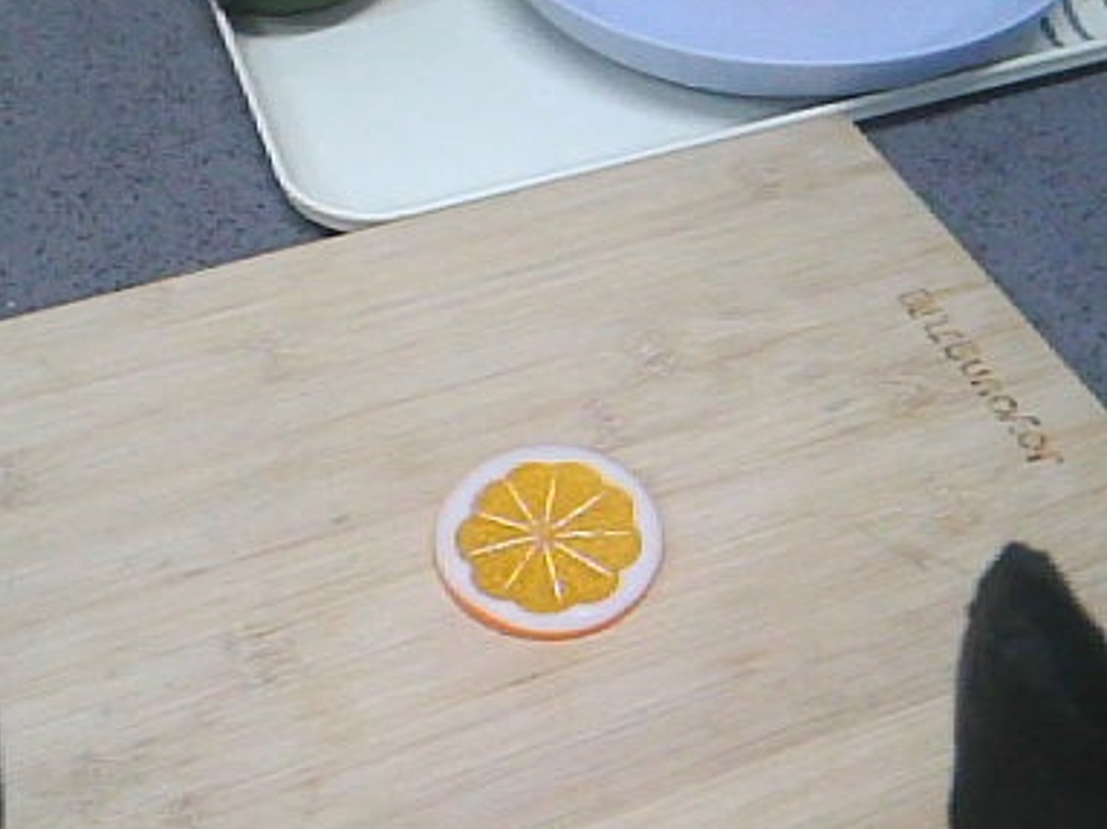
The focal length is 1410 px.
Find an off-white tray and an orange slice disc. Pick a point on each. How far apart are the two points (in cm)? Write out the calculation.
Off-white tray: at (423, 99), depth: about 50.1 cm
Orange slice disc: at (550, 532), depth: about 35.3 cm
Gap across the image: about 14.6 cm
Depth gap = 50.1 - 35.3 = 14.8 cm
Total distance = sqrt(gap across the image^2 + depth gap^2) = sqrt(14.6^2 + 14.8^2) = 20.8 cm
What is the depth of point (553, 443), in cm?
37.7
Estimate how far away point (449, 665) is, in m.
0.33
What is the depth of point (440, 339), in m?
0.40
